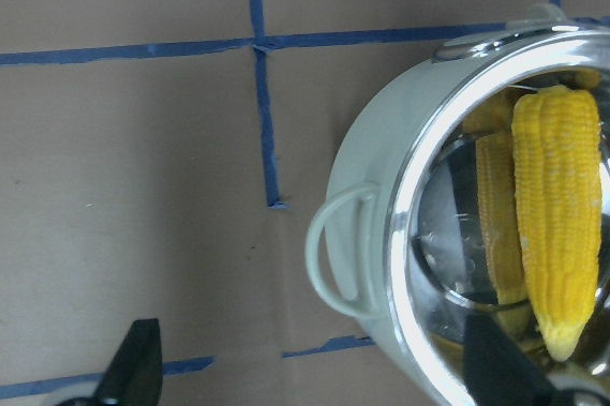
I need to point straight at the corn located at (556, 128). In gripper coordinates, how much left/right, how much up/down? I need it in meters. 0.167 meters to the right; 0.054 meters up
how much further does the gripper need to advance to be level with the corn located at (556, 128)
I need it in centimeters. 16.2 centimeters
